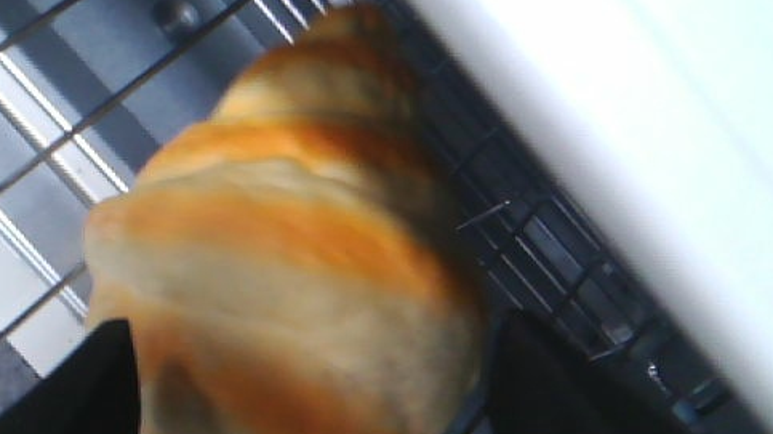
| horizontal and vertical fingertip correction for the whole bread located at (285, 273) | 0.7 centimetres to the left, 1.1 centimetres up |
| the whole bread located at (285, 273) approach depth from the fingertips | 1.1 centimetres |
